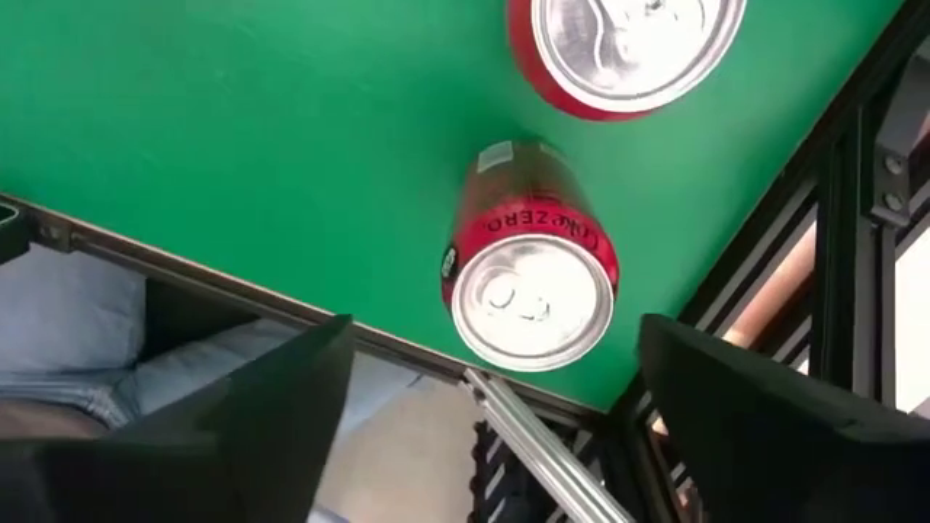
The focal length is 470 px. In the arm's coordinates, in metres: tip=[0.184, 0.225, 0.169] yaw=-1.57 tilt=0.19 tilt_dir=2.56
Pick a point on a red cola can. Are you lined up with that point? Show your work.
Red cola can: pixel (531, 268)
Where the gripper would land: (510, 230)
Error right in the picture ≈ 0.008 m
Error up in the picture ≈ -0.011 m
Picture right, in the arm's axes = (cos(yaw), sin(yaw)) = (cos(-1.57), sin(-1.57)) = (0.001, -1.000)
Picture up, in the arm's axes = (-sin(yaw), cos(yaw)) = (1.000, 0.001)
Move = error right · picture right + error up · picture up = 0.008 · (0.001, -1.000) + (-0.011) · (1.000, 0.001) = (-0.011, -0.008) m
Goal = tip + move = (0.184, 0.225) + (-0.011, -0.008) = (0.173, 0.217) m
Length of the move = √((-0.011)² + (-0.008)²) = 0.014 m
Lined up (within 0.02 m)? 0.014 < 0.02, so yes
